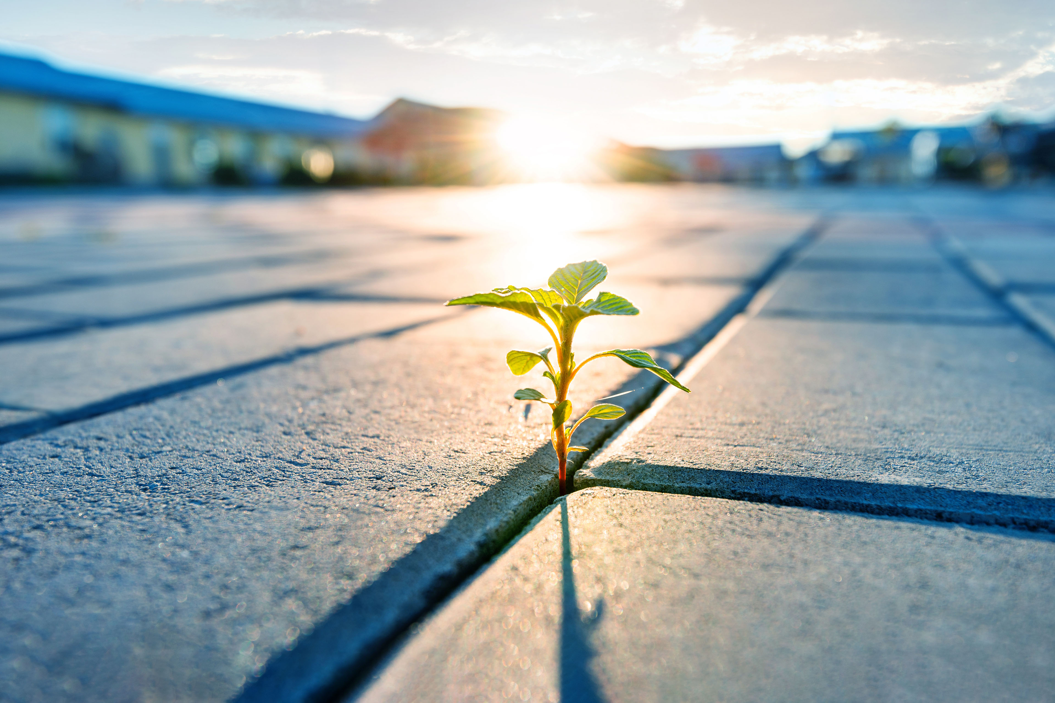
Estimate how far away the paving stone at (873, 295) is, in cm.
53.1
